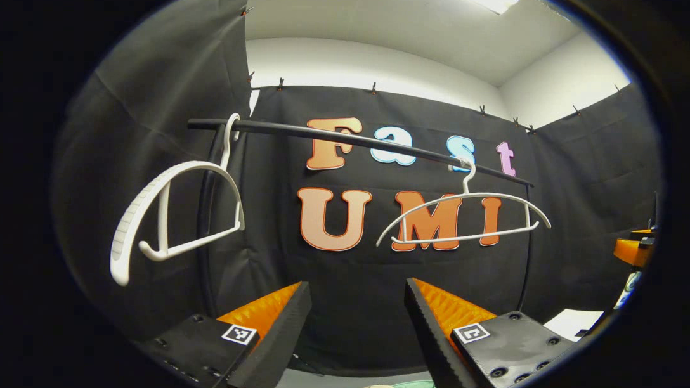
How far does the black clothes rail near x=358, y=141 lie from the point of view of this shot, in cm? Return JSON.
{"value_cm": 31.4}

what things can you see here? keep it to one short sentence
two white hangers on a black rail, colorful letters on a black curtain, and two gripper fingers with square markers.

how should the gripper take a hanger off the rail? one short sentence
grip it firmly near the hook, lift until the hook clears the rail, then pull it away.

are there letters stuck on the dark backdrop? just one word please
yes

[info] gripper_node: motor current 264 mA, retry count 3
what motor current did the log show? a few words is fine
264 mA

